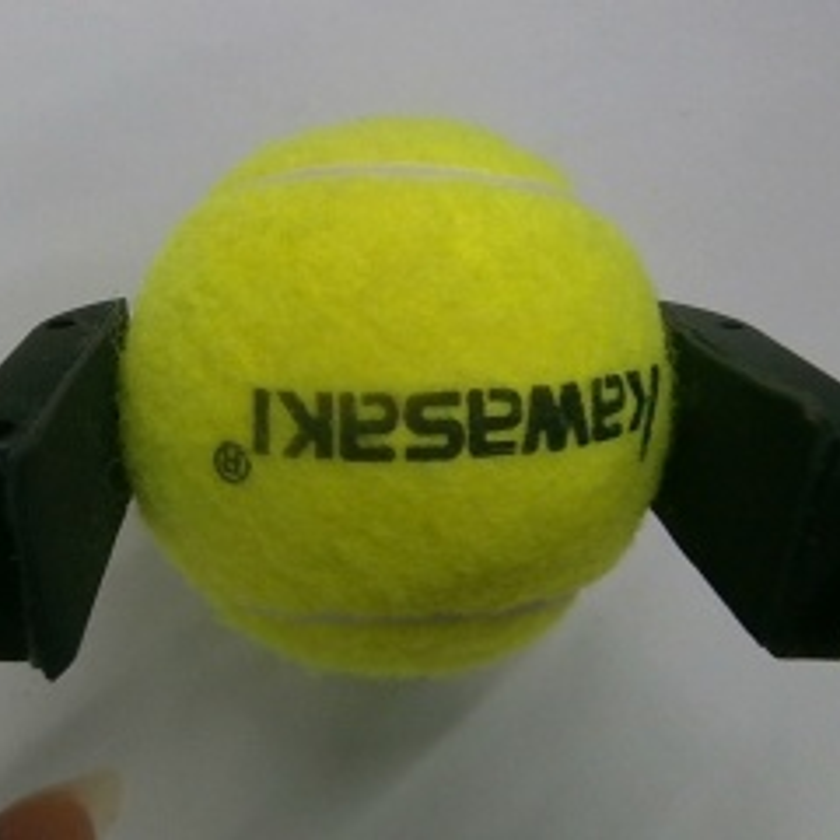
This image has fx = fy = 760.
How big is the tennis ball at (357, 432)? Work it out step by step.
True size ≈ 5.3 cm
Edge pixels: (200, 590), (583, 207)
Size in pixels = √((583 − 200)² + (590 − 207)²) = 542 px
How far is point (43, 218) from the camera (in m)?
0.150
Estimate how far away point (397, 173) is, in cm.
6.8
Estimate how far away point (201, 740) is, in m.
0.119
